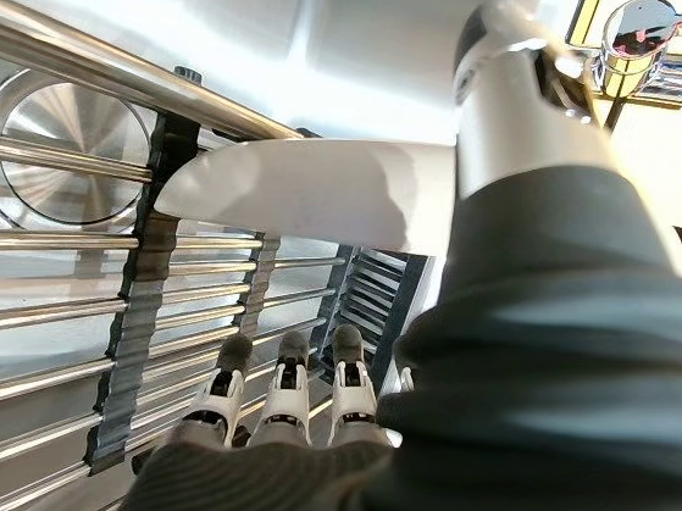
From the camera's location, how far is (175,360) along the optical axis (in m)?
0.220

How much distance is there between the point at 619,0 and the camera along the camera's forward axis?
36.2cm

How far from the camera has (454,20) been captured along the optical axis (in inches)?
10.94

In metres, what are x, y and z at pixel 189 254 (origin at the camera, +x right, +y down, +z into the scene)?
(-0.085, -0.001, 0.205)

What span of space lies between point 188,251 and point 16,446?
0.376ft

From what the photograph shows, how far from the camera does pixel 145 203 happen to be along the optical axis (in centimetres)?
16.6

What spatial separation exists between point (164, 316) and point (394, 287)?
20.4 centimetres

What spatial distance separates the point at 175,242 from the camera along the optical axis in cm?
18.5

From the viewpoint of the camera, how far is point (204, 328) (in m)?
0.232

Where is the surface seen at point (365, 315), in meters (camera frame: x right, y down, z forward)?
(0.023, 0.058, 0.361)

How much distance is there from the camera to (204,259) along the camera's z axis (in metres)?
0.216

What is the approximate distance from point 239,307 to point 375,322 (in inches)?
5.72

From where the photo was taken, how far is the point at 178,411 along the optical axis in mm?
237

